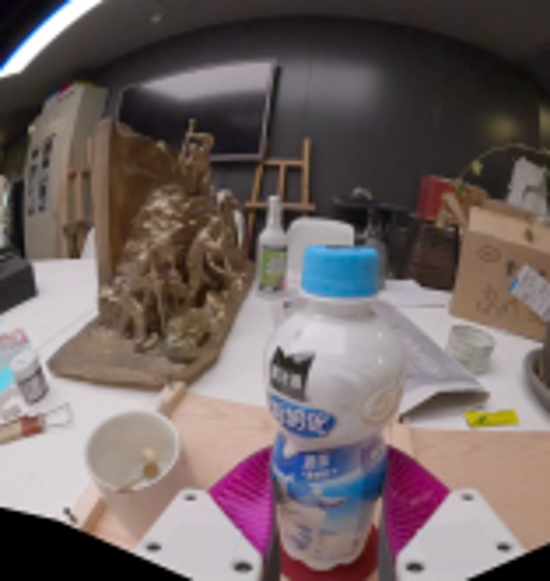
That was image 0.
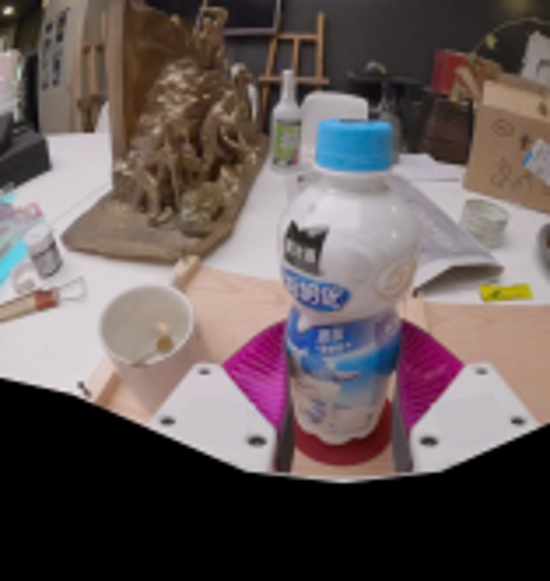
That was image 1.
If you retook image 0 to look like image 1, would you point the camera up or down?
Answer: down
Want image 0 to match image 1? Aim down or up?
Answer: down
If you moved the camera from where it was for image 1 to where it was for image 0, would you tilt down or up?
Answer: up
